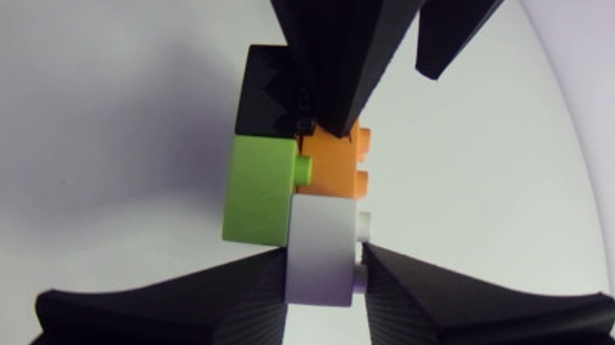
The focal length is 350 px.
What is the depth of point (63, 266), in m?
0.117
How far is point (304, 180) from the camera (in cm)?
12.3
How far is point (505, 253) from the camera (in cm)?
29.9
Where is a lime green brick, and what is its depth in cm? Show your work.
Location: (269, 166)
Edge pixels: (227, 186), (292, 193)
Apparent size = sqrt((292 - 227)^2 + (193 - 186)^2) = 65 px
Actual size: about 2.2 cm
Depth = focal length * actual size / apparent size = 350 * 2.2 / 65 = 11.8 cm
